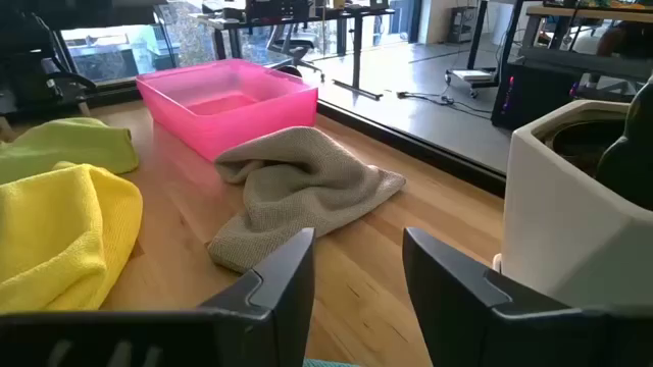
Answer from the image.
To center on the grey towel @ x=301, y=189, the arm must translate left.
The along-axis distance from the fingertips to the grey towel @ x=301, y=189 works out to 20.8 centimeters.
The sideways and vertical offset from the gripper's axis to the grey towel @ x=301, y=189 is 4.0 centimeters to the left and 6.3 centimeters down.
